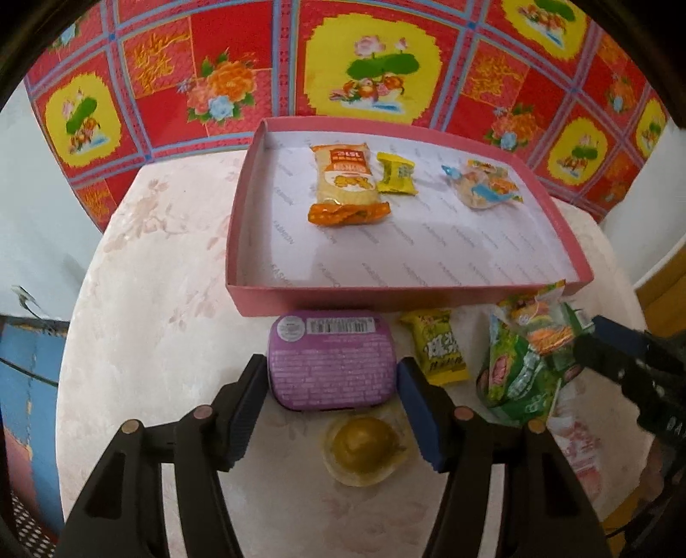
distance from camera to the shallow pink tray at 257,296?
11.6 cm.
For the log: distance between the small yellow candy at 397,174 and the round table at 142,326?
20.6 cm.
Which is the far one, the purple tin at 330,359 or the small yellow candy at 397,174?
The small yellow candy.
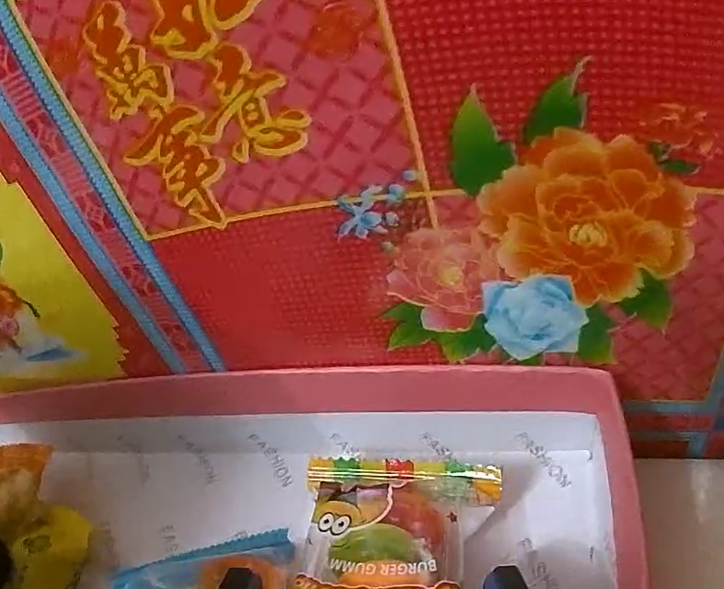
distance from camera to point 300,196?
11.1 cm.
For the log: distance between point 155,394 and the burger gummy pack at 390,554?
9.3 cm.
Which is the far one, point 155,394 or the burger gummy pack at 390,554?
Point 155,394.
